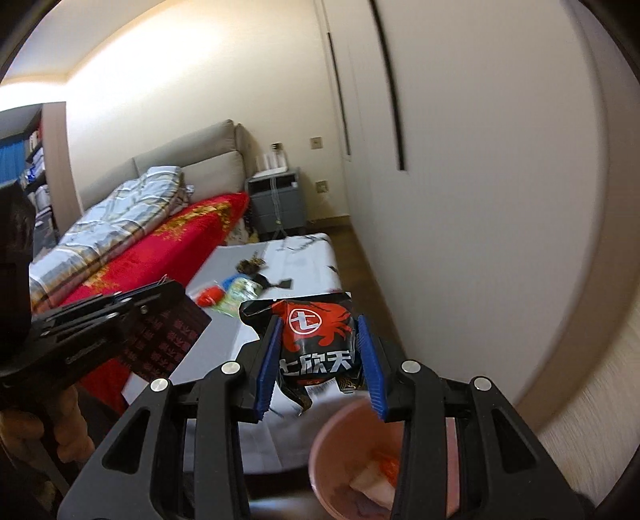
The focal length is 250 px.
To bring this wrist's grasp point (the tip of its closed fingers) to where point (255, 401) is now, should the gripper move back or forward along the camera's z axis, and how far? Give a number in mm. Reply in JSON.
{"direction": "back", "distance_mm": 65}

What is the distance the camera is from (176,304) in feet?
0.500

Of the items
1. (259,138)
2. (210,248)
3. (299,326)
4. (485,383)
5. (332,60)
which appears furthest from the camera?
(259,138)

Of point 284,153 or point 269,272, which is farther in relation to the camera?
point 284,153

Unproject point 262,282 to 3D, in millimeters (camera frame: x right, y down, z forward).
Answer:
(-154, 53, 642)

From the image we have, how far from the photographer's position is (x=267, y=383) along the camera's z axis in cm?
7.7

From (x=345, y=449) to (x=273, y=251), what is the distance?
2.257ft

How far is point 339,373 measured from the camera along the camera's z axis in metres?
0.107

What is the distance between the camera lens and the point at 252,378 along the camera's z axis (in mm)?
74

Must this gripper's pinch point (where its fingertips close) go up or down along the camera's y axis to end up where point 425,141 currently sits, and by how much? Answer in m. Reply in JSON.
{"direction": "up", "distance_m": 0.251}

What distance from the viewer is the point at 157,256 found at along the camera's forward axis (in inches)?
27.06

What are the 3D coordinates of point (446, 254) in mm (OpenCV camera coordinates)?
(214, -13, 377)

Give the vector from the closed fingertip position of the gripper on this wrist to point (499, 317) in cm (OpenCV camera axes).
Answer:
(21.8, 3.0, 10.7)

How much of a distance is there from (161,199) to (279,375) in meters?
1.432

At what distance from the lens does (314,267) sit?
726 millimetres

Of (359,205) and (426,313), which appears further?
(359,205)

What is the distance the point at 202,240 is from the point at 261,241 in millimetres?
698

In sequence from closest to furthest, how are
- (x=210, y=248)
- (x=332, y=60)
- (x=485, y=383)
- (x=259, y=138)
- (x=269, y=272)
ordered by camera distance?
(x=485, y=383) → (x=269, y=272) → (x=210, y=248) → (x=332, y=60) → (x=259, y=138)

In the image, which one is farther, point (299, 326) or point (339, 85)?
point (339, 85)

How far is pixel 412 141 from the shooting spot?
1.384ft

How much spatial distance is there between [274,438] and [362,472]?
269mm

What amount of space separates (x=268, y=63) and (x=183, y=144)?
879 millimetres

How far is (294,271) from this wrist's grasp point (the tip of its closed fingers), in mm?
595

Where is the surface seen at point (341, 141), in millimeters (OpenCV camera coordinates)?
(147, -827, 1541)

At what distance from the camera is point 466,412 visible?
0.193ft

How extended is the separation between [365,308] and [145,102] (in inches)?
91.30

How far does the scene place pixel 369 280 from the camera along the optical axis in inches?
46.71
